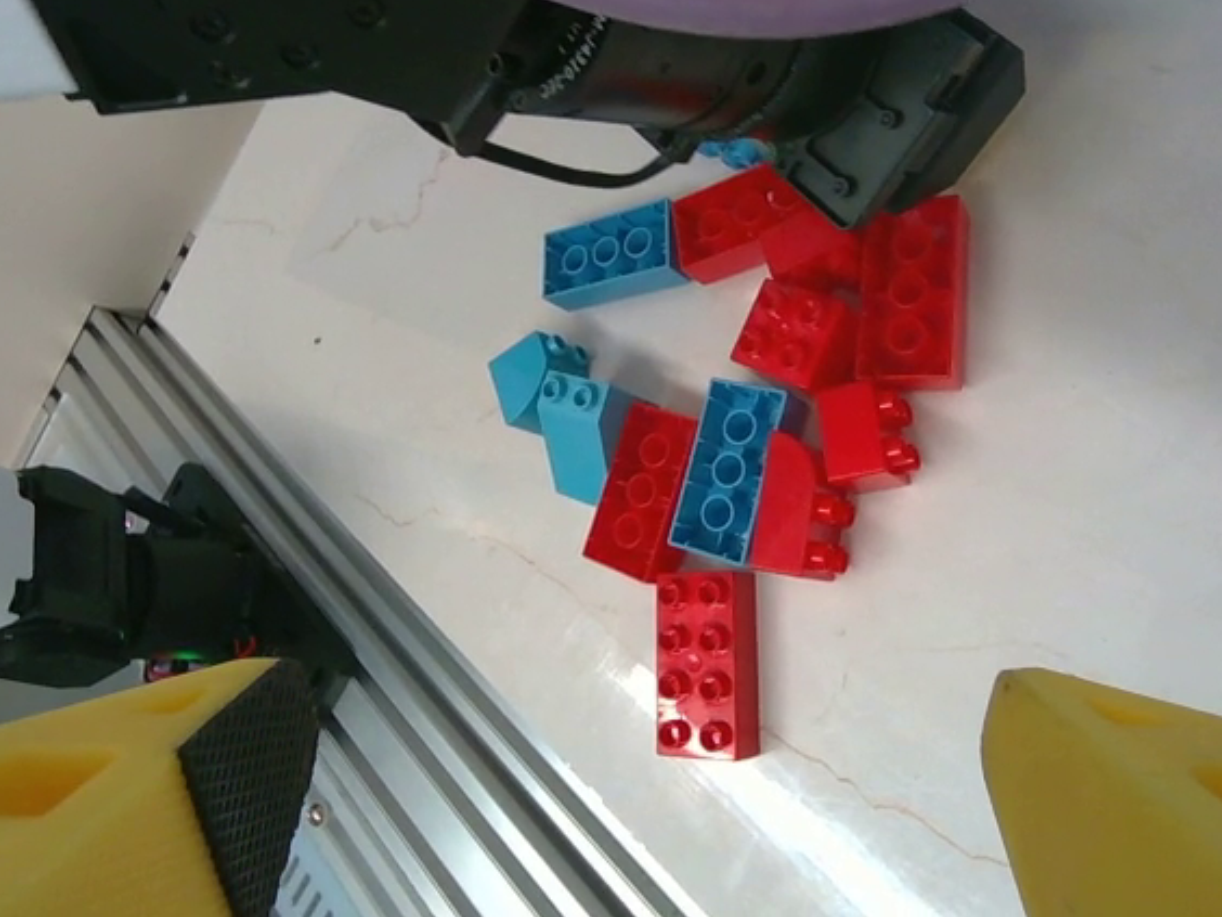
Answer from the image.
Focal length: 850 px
[request] Should the blue brick located at (620, 256) go down or up in the frame in order to reach the light blue lego located at (581, 410)? Format: JSON
[reply] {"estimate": "down"}
[request] Is the width of the blue brick located at (620, 256) under 20 mm? Format: JSON
[reply] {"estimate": false}
